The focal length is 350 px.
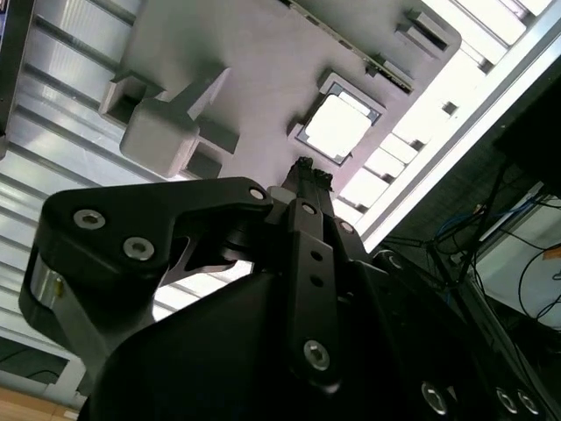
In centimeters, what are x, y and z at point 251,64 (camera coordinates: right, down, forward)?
(-2.2, -11.4, 27.3)

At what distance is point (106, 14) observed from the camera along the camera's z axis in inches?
10.31

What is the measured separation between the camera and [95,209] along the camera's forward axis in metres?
0.078

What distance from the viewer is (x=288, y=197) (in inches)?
5.35

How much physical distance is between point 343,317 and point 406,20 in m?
0.249

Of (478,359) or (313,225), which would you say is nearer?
(478,359)

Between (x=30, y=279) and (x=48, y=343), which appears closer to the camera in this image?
(x=30, y=279)

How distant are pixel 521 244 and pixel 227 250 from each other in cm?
143.1

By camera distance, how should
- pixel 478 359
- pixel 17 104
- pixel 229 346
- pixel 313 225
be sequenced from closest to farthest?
1. pixel 229 346
2. pixel 478 359
3. pixel 313 225
4. pixel 17 104

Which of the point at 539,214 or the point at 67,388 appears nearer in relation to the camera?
the point at 67,388

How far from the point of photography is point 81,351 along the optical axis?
2.78 inches

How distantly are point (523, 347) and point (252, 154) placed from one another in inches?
74.52

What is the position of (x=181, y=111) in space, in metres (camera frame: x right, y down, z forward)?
(-0.047, -0.047, 0.168)

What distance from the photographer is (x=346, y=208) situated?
13.84 inches

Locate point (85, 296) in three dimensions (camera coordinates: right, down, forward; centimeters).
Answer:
(-4.0, 1.8, 7.1)

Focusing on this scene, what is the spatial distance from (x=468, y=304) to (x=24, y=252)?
112.0cm

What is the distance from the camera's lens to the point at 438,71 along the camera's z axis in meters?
0.272

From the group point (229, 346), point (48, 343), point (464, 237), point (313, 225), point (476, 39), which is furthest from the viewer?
point (464, 237)

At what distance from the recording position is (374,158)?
1.053 feet

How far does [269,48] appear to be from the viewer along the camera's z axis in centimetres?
26.7

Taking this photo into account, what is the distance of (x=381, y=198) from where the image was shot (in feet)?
1.125

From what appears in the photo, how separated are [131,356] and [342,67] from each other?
0.873 feet

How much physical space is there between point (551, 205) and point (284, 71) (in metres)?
1.226
